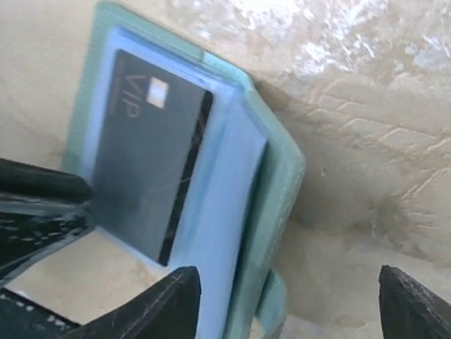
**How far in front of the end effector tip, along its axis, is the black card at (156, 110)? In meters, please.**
Approx. 0.087 meters.

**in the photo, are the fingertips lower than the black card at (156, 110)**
Yes.

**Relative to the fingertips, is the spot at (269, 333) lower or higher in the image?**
In the image, the spot at (269, 333) appears lower than the fingertips.

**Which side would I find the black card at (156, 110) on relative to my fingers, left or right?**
Easy: left.

